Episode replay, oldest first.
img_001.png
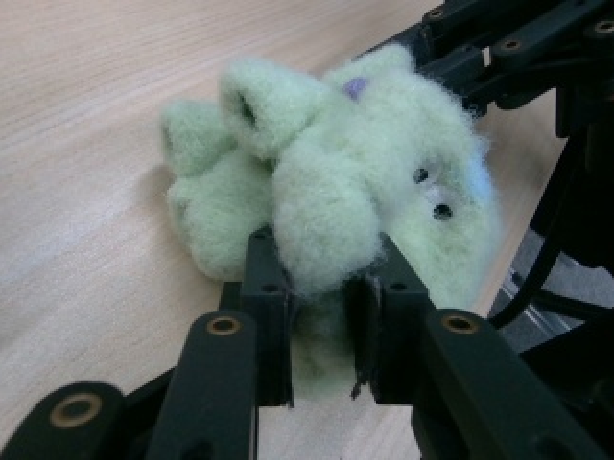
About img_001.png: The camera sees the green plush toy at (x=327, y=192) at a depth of three inches.
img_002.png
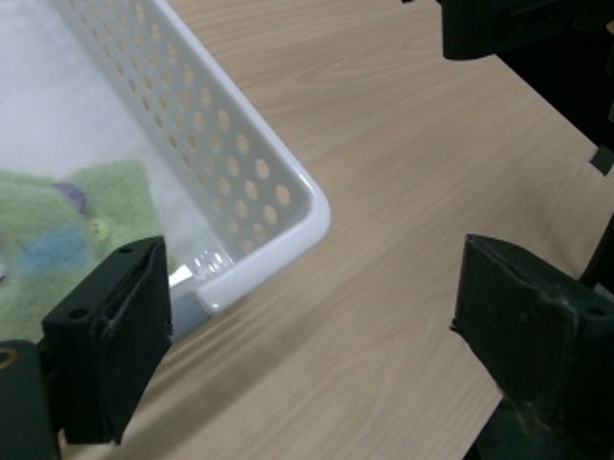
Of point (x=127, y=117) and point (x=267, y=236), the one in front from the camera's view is point (x=267, y=236).
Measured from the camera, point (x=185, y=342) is eight inches away.
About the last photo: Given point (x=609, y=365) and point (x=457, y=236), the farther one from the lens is point (x=457, y=236).
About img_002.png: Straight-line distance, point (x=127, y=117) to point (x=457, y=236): nine inches.
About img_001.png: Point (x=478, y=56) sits five inches from the camera.
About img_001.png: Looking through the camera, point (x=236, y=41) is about six inches away.
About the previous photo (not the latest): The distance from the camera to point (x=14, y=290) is four inches.
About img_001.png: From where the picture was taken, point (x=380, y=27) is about nine inches away.
